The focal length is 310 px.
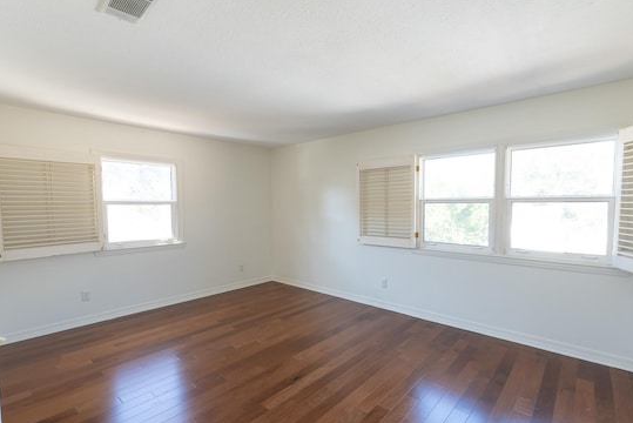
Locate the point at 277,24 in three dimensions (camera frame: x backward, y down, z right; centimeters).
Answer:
(-182, -104, -21)

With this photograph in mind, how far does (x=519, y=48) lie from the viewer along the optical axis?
2009 mm

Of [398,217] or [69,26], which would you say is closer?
[69,26]

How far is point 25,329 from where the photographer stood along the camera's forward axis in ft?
11.1

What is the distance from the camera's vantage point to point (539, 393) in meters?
2.17

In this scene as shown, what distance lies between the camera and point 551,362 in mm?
2564

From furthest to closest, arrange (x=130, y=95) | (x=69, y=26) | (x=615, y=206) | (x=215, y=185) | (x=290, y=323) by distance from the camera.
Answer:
(x=215, y=185) → (x=290, y=323) → (x=130, y=95) → (x=615, y=206) → (x=69, y=26)

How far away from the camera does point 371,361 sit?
2.73 meters

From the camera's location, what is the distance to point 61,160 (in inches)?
141

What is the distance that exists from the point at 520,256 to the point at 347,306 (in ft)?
7.24

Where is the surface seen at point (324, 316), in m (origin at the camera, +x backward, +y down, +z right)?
(-3.84, 1.32, 0.12)

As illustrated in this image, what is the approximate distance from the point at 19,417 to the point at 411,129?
4252 millimetres

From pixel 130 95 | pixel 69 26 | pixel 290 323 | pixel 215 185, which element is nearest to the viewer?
pixel 69 26

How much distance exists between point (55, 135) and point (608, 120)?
17.6 ft

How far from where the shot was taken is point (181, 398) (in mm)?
2285

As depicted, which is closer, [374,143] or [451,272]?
[451,272]

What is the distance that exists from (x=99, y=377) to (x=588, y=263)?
4.22m

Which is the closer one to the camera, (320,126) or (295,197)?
(320,126)

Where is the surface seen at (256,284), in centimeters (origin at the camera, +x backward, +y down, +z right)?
(-541, 128, -101)

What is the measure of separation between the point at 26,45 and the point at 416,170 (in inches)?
135

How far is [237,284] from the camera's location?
5207mm

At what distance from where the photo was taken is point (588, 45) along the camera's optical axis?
1.94 m

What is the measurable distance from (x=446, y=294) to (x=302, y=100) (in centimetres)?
263
